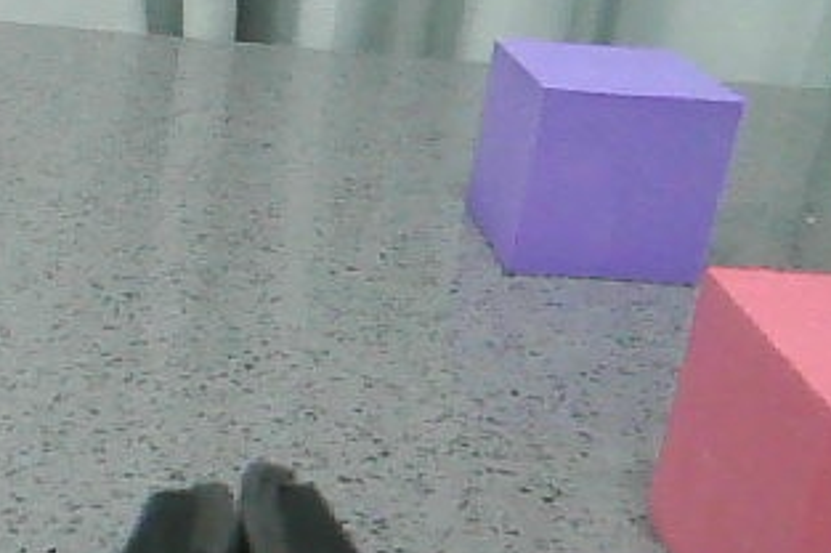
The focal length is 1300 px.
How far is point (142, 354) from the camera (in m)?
0.332
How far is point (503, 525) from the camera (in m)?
0.277
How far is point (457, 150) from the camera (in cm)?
51.3
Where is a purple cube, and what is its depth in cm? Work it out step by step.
Pixel: (604, 150)
Edge pixels: (476, 153), (725, 170)
Size in the image = √((725 − 476)² + (170 − 153)²) = 250 px
Real size ≈ 8.0 cm
Distance from the camera = focal length × real size ÷ size in the image = 1300 × 8.0 ÷ 250 = 41.6 cm
